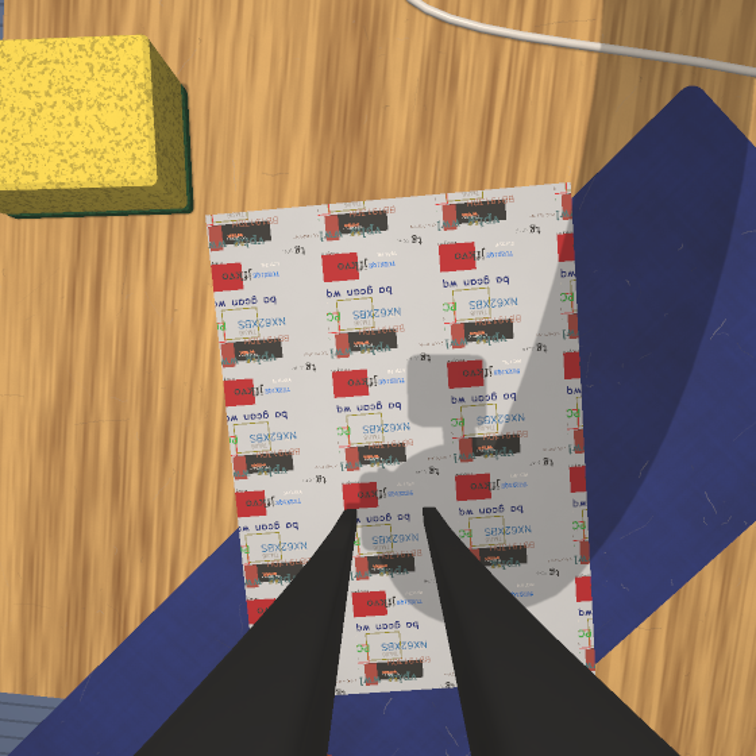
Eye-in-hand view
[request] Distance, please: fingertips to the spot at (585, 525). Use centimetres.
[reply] 15.2 cm.
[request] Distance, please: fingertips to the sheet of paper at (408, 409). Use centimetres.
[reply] 8.8 cm.
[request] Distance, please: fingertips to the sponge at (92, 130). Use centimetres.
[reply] 22.2 cm.
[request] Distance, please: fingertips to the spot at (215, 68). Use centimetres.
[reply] 25.5 cm.
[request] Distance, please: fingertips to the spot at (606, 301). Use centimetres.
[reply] 17.6 cm.
